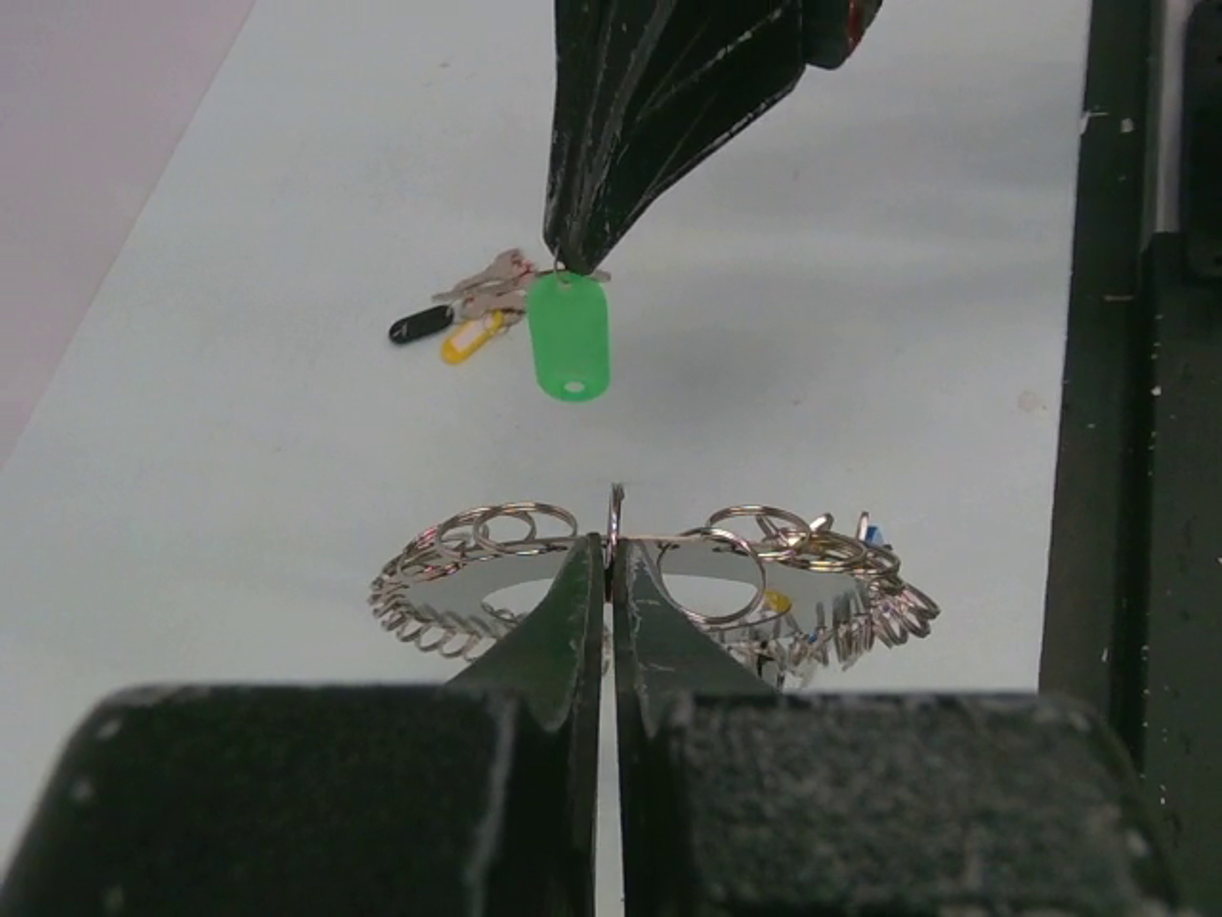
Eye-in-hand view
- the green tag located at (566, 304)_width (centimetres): 2
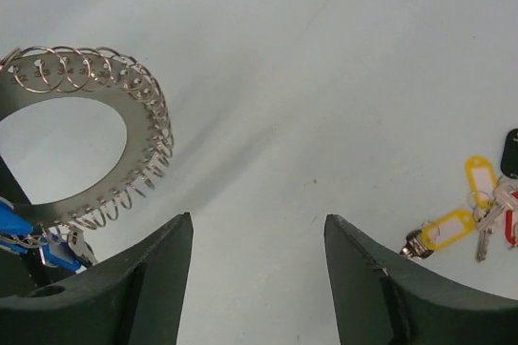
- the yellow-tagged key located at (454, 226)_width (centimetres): 2
